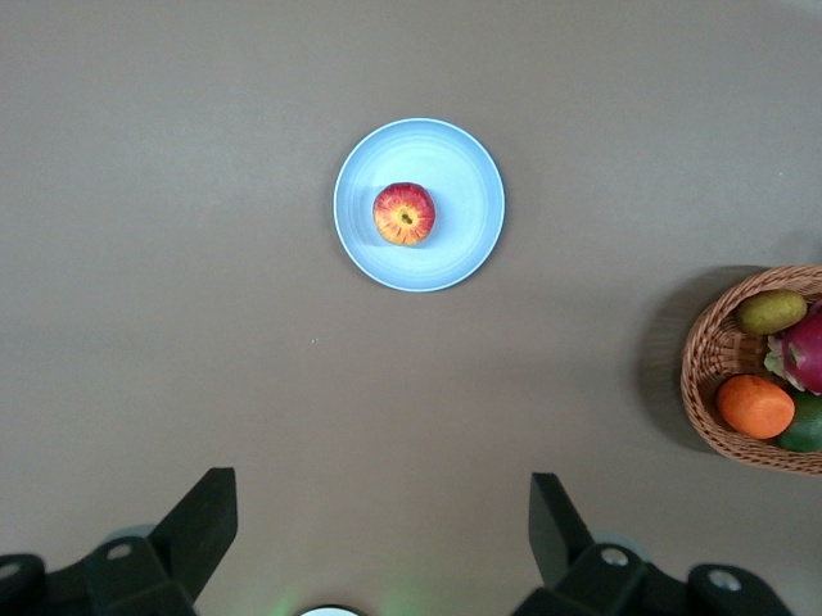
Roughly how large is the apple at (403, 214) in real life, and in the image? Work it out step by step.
Actual size ≈ 6.6 cm
Endpoints: (403, 182), (403, 244)
Apparent size = 244 − 182 = 62 px
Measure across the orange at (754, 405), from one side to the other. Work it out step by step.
Actual size ≈ 6.9 cm
Endpoints: (741, 432), (767, 380)
Apparent size = √((767 − 741)² + (432 − 380)²) = 58 px
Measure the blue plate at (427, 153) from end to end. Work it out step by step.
Actual size ≈ 19.8 cm
Endpoints: (419, 118), (419, 290)
Apparent size = 290 − 118 = 172 px
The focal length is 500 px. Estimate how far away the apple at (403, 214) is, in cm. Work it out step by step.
Distance from the camera = focal length × actual size ÷ apparent size = 500 × 6.6 ÷ 62 = 53.2 cm
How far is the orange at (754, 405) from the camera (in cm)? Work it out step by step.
Distance from the camera = focal length × actual size ÷ apparent size = 500 × 6.9 ÷ 58 = 59.5 cm
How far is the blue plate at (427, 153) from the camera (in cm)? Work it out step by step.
Distance from the camera = focal length × actual size ÷ apparent size = 500 × 19.8 ÷ 172 = 57.6 cm
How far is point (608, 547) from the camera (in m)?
0.110
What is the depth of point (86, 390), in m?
0.649
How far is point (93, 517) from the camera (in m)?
0.683
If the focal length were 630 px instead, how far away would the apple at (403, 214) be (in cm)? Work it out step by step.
Distance from the camera = focal length × actual size ÷ apparent size = 630 × 6.6 ÷ 62 = 67.1 cm
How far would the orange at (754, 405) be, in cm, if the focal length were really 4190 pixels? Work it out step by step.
Distance from the camera = focal length × actual size ÷ apparent size = 4190 × 6.9 ÷ 58 = 498.5 cm
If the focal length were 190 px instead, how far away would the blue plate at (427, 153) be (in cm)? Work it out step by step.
Distance from the camera = focal length × actual size ÷ apparent size = 190 × 19.8 ÷ 172 = 21.9 cm
